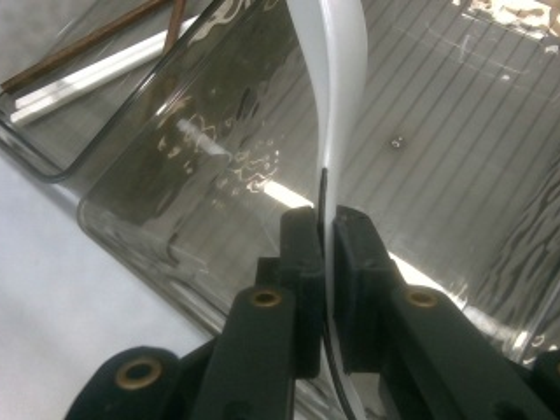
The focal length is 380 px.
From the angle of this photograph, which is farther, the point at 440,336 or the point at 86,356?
the point at 86,356

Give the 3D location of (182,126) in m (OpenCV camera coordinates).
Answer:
(-0.046, -0.040, 0.184)

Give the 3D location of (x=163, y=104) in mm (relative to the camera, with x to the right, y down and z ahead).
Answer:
(-51, -46, 166)

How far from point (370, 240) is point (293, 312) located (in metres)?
0.028

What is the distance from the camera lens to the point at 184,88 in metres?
0.172

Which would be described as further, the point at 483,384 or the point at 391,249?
the point at 391,249

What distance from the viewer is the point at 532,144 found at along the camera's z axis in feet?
0.679

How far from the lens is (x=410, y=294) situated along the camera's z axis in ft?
0.228

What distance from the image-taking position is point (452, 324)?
0.061 metres

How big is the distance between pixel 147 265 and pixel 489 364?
0.424 ft

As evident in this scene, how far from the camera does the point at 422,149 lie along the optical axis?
0.214 metres

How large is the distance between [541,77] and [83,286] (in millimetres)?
292

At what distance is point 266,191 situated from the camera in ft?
0.719

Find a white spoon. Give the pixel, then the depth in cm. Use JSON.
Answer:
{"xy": [338, 79], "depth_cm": 9.1}

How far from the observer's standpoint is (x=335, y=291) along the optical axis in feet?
0.288

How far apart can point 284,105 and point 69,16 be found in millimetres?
174

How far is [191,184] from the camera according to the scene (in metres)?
0.226

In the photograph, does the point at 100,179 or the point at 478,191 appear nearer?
the point at 100,179
